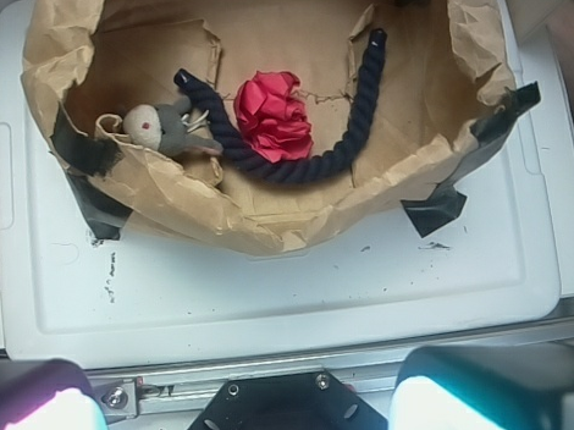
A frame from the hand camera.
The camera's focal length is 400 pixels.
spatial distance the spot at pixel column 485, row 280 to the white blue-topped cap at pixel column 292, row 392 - no white blue-topped cap in view
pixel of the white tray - column 288, row 287
